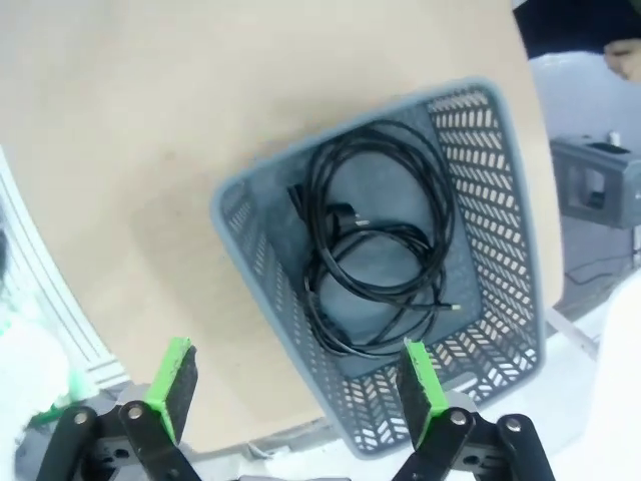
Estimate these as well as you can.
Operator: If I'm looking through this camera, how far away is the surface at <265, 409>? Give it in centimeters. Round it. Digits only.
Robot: 44
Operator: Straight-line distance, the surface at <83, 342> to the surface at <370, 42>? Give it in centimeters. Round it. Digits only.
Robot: 63
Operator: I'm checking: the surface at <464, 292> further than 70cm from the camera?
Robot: no
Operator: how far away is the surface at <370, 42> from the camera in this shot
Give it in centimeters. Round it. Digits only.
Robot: 31
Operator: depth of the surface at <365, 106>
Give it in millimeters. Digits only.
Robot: 337
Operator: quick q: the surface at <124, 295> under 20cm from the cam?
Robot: no
